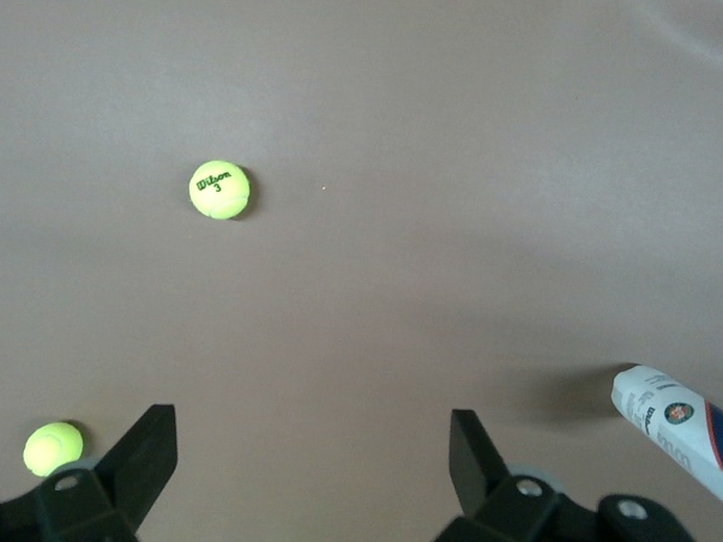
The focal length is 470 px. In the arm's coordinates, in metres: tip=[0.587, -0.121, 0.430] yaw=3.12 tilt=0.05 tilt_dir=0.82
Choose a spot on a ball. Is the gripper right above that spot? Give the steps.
Ball: pixel (221, 188)
Where the gripper would land: (346, 265)
Gap right in the picture ~ -0.138 m
Gap up in the picture ~ 0.099 m
Picture right, in the arm's axes = (cos(yaw), sin(yaw)) = (cos(3.12), sin(3.12)) = (-1.000, 0.022)
Picture up, in the arm's axes = (-sin(yaw), cos(yaw)) = (-0.022, -1.000)
Move = gap right * picture right + gap up * picture up = -0.138 * (-1.000, 0.022) + 0.099 * (-0.022, -1.000) = (0.136, -0.102) m
Target = tip + move = (0.587, -0.121) + (0.136, -0.102) = (0.723, -0.223) m
Length of the move = sqrt(0.136**2 + (-0.102)**2) = 0.170 m
Lined up (within 0.02 m)? 0.170 >= 0.02, so no
